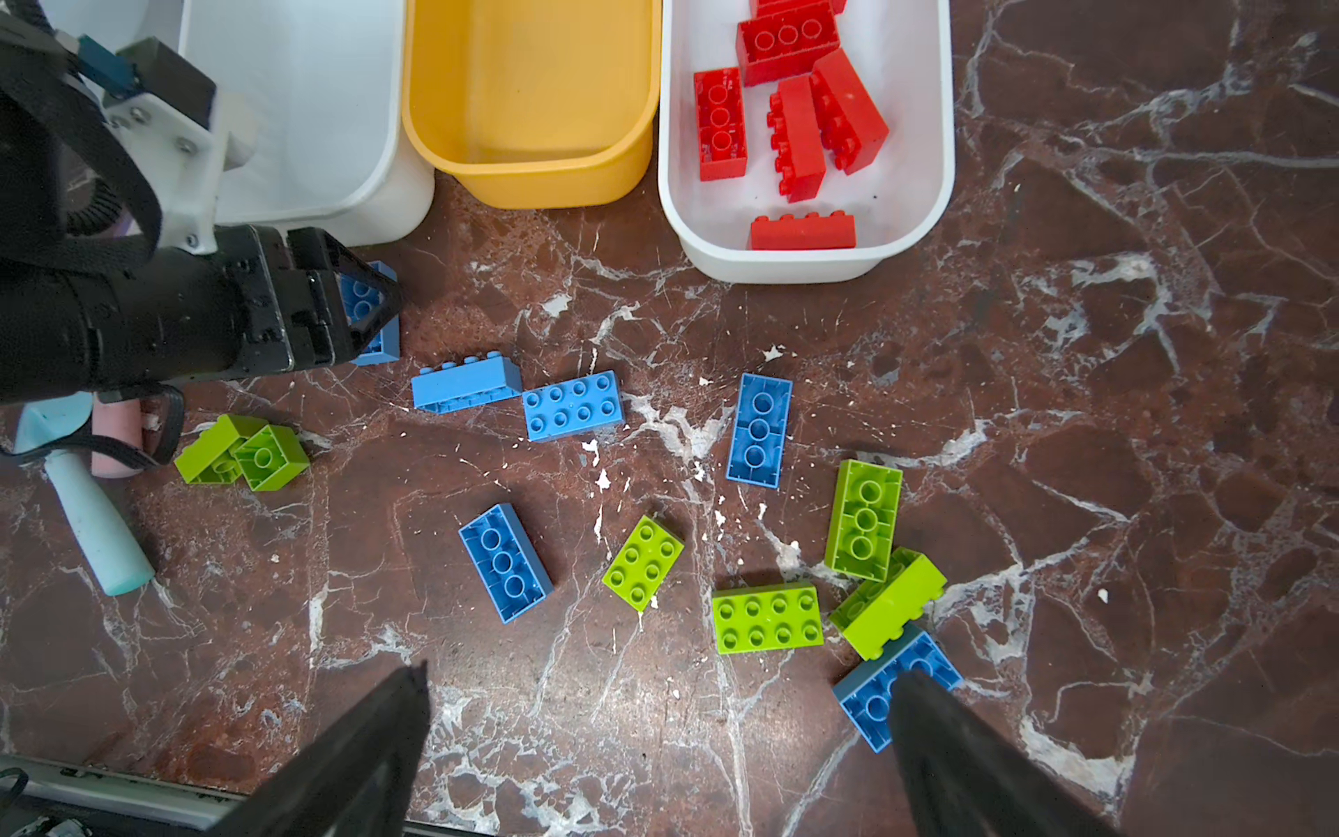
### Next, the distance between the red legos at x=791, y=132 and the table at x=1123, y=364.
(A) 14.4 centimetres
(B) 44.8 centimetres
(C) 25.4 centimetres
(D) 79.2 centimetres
(C)

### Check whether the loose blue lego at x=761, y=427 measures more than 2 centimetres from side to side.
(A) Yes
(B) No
(A)

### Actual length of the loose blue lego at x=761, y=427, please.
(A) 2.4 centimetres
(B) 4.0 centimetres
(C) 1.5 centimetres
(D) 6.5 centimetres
(D)

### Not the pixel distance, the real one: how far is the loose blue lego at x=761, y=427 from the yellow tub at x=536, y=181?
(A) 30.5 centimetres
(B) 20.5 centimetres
(B)

